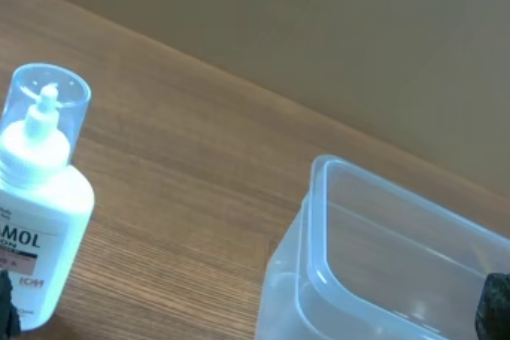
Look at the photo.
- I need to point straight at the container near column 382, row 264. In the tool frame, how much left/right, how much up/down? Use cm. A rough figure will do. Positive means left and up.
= -10, -18
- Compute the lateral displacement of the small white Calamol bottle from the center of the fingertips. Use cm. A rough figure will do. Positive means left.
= +9
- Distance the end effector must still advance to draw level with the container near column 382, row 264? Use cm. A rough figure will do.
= 21
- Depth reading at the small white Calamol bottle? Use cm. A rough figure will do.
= 19
